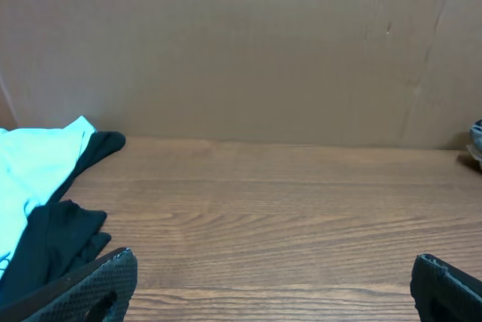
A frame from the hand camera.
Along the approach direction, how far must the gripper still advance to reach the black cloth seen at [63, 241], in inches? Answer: About 6.4 inches
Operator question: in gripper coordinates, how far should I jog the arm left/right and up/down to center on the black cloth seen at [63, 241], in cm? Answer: Left: 22.2 centimetres / down: 13.6 centimetres
